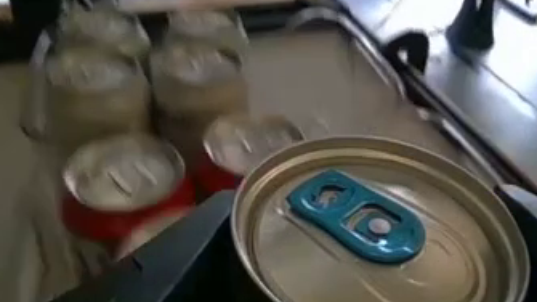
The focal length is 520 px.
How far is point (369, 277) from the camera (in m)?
0.079
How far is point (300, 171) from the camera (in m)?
0.098
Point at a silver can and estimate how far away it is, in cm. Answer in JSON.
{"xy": [98, 89], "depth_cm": 31.1}
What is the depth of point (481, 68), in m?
2.678
